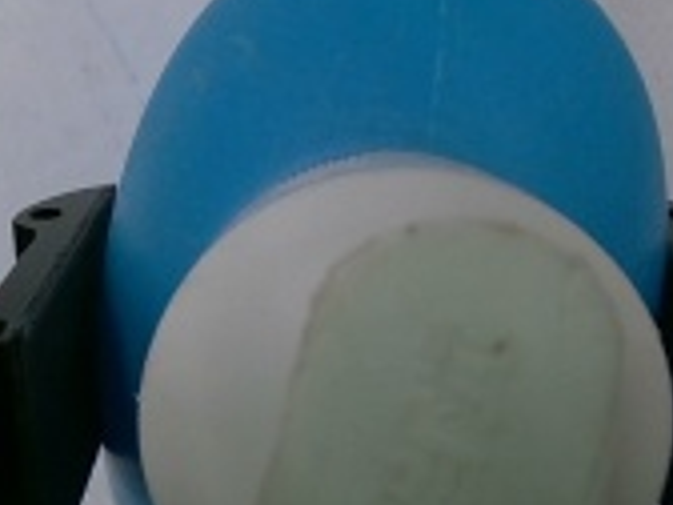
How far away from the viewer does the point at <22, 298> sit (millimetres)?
Somewhere near 79 millimetres.

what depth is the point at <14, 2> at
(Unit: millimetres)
Around 227 millimetres.

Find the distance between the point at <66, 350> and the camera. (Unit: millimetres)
The point at <66, 350> sits about 84 millimetres away.

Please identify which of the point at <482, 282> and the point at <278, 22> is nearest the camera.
The nearer one is the point at <482, 282>.

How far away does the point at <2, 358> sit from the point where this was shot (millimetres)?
The depth is 73 millimetres.

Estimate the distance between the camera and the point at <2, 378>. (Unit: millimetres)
It's 73 millimetres away.

